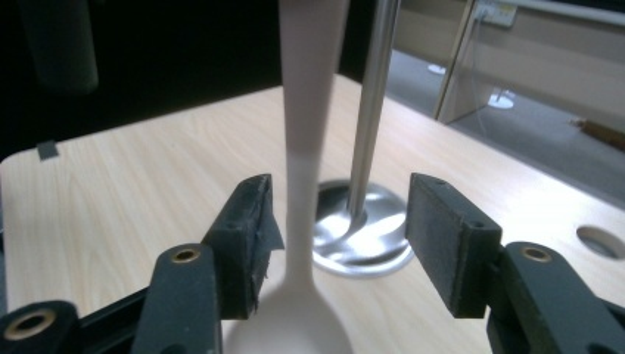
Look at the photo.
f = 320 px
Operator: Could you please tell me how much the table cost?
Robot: I can't tell from the photo.
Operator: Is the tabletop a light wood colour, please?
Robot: Yes, it's light wood.
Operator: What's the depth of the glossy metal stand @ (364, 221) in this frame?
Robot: 349mm.
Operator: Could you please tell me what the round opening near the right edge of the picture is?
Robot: It is a round hole in the wooden tabletop.
